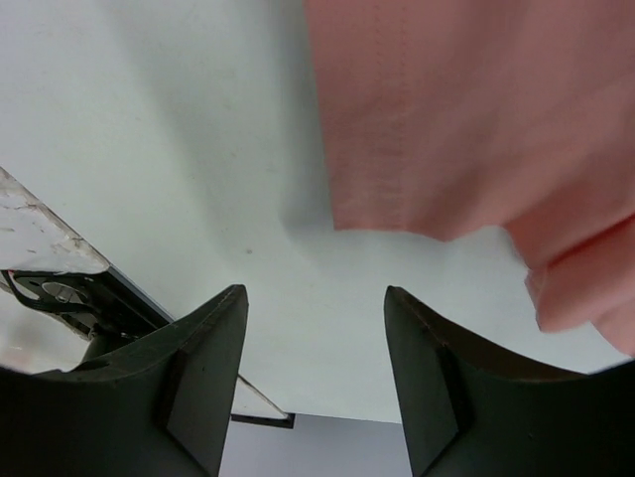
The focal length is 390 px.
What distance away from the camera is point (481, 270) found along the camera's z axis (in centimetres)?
18.0

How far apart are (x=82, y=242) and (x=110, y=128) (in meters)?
0.102

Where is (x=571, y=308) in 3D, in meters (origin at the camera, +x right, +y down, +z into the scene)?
(0.080, 0.022, 0.121)

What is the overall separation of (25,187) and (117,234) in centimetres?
4.4

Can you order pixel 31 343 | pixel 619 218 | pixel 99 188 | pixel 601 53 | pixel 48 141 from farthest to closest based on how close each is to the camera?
pixel 31 343, pixel 99 188, pixel 48 141, pixel 619 218, pixel 601 53

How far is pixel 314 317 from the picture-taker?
9.90 inches

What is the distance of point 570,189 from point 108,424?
0.456 ft

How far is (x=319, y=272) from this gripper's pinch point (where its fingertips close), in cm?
5.4

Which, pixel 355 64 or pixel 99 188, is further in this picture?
pixel 99 188

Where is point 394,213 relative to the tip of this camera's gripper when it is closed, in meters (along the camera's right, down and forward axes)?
(0.031, -0.030, 0.004)

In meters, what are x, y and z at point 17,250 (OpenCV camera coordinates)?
(-0.174, 0.008, 0.227)

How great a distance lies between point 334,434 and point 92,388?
0.529 metres

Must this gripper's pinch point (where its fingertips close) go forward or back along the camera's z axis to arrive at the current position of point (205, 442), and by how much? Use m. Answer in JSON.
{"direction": "back", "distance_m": 0.053}

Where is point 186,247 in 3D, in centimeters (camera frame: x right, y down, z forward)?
(-6.6, 0.6, 20.2)

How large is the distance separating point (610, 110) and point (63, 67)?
162mm

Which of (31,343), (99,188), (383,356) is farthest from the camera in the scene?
(31,343)

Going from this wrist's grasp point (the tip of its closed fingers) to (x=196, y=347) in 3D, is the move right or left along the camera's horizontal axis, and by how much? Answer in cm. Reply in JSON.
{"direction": "left", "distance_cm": 2.7}

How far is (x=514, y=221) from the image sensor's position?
14.5cm

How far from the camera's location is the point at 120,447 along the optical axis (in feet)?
0.198

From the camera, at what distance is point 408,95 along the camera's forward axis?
11.0cm

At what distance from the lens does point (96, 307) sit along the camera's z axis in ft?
0.888

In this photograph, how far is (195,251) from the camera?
20.3 centimetres

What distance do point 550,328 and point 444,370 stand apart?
7.1 cm

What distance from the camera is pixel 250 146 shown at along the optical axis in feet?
0.452

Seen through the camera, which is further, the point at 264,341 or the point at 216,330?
the point at 264,341

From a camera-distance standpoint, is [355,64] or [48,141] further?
[48,141]

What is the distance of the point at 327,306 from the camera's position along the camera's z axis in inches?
9.23
